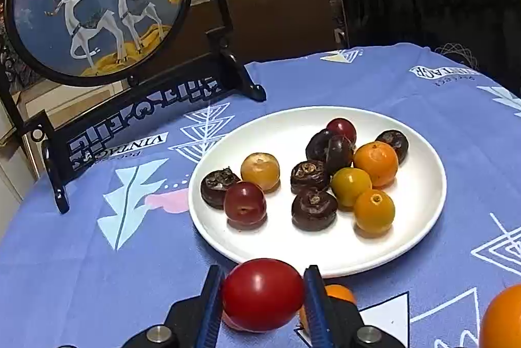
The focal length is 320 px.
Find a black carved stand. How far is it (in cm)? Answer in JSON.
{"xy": [77, 143], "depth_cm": 44.3}
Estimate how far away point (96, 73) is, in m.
0.412
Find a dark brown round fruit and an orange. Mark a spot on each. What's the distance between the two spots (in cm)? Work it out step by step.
Dark brown round fruit: at (308, 173), depth ≈ 30.7 cm
Orange: at (376, 157), depth ≈ 28.4 cm
Offset across the image ≈ 6.5 cm
Depth offset = 30.7 − 28.4 = 2.3 cm
Distance = √(offset across the image² + depth offset²) = √(6.5² + 2.3²) = 6.9 cm
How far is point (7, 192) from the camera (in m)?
1.096
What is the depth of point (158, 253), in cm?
30.1
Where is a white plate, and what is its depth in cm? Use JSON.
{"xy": [339, 252], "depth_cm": 25.5}
